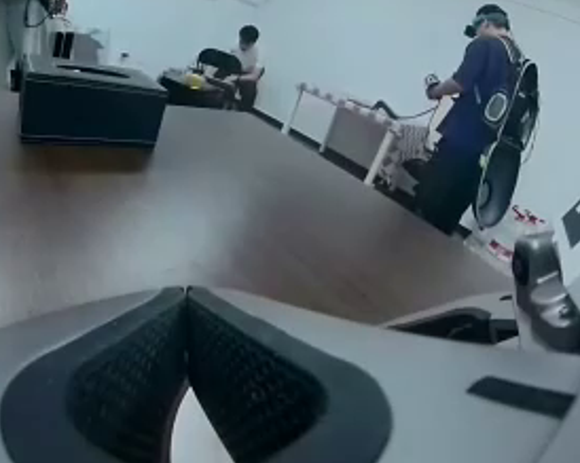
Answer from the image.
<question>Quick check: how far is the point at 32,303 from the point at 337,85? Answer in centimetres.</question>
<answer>Approximately 406.5 centimetres.</answer>
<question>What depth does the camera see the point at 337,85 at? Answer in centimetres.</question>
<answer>The point at 337,85 sits about 375.5 centimetres away.</answer>
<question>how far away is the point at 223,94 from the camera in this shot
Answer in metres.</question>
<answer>About 2.689 metres from the camera.</answer>
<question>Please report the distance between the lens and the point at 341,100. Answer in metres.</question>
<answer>2.712 metres.</answer>
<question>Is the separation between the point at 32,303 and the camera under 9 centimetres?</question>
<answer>no</answer>
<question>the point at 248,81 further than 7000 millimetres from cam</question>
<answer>no</answer>
